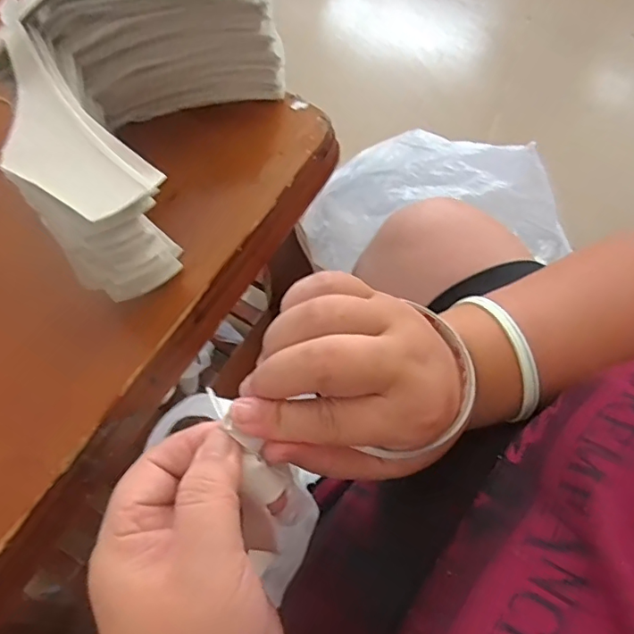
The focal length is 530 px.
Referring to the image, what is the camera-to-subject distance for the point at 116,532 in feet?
0.66

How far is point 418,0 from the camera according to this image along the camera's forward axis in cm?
116.6

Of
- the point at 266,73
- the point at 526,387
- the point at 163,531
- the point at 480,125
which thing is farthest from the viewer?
the point at 480,125

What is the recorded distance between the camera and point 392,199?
73.2 centimetres

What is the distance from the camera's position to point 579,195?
142.1 centimetres

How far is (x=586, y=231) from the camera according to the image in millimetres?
1495

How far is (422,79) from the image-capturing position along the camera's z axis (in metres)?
1.30

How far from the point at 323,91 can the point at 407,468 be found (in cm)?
154.0

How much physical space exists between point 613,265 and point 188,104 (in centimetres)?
40.5

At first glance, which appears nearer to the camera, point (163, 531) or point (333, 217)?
point (163, 531)

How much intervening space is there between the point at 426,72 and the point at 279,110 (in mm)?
888

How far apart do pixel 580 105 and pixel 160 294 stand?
1.14m

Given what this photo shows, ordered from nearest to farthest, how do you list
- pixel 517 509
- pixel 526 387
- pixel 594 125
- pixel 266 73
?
pixel 517 509 < pixel 526 387 < pixel 266 73 < pixel 594 125

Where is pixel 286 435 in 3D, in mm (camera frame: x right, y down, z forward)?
(-13, 49, 221)

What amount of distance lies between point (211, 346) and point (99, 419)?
381 mm

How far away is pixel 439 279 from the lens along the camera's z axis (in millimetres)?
433

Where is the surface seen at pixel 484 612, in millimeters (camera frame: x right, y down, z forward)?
(64, 112, 200)

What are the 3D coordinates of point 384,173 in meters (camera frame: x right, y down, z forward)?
(0.100, -0.211, 0.773)

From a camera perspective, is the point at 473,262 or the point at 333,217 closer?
the point at 473,262

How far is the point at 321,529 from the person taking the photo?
0.29m

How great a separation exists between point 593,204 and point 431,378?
1437 mm

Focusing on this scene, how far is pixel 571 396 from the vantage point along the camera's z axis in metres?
0.25

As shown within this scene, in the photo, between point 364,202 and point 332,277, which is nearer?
point 332,277
